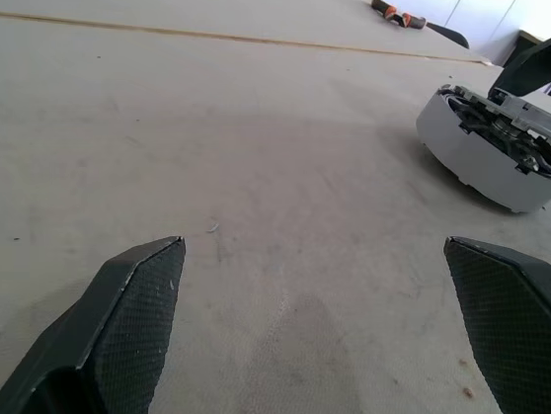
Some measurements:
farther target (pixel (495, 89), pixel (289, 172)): pixel (495, 89)
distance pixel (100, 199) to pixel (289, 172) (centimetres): 9
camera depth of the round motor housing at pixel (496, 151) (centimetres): 22
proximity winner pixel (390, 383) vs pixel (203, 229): pixel (390, 383)
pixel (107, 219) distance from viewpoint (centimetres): 14
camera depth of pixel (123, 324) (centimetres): 7
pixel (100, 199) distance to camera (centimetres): 14
